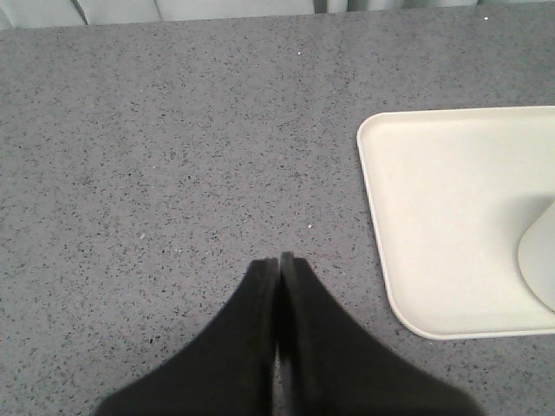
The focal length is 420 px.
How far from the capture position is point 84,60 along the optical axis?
49.2 cm

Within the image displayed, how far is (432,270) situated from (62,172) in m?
0.343

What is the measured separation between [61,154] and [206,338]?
0.395 m

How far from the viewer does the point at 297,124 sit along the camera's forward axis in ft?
1.433

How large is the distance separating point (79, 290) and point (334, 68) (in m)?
0.343

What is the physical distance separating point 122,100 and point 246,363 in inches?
17.16

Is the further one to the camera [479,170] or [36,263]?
[479,170]

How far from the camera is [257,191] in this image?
39.0 centimetres

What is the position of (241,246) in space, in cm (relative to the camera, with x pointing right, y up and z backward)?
(-3.1, -4.9, -36.0)

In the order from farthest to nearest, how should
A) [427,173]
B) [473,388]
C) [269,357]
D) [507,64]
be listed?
[507,64] > [427,173] > [473,388] > [269,357]

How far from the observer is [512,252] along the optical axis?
0.354 meters

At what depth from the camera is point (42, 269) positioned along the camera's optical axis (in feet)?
1.143

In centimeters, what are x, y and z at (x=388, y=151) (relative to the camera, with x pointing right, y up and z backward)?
(10.7, 3.6, -41.4)

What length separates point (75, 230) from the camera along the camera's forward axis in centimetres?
36.9

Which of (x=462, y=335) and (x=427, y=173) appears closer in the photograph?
(x=462, y=335)

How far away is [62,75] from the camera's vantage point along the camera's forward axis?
477 millimetres

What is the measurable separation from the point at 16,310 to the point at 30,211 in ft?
0.295

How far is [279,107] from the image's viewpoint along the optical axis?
0.451m

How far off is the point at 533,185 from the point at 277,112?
0.829 ft

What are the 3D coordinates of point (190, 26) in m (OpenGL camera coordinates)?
(-0.108, 0.200, -0.528)

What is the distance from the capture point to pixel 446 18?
1.756 feet

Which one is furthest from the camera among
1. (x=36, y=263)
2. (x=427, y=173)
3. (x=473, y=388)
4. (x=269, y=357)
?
(x=427, y=173)

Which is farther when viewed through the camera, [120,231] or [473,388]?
[120,231]
